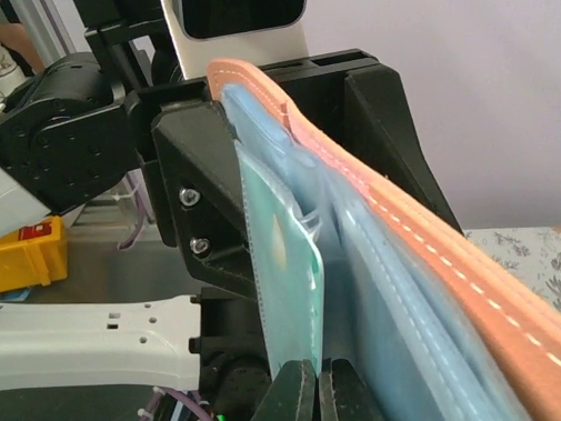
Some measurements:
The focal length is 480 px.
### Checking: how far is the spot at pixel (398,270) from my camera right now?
The spot at pixel (398,270) sits about 2.9 inches away.

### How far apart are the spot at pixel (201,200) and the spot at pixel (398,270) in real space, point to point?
Close to 4.0 inches.

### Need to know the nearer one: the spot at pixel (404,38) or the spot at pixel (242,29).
Going with the spot at pixel (242,29).

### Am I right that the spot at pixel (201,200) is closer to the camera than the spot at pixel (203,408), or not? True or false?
true

